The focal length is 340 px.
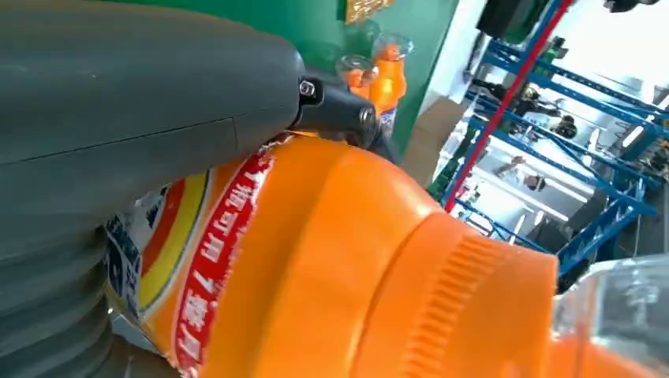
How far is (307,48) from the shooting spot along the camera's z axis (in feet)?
1.327
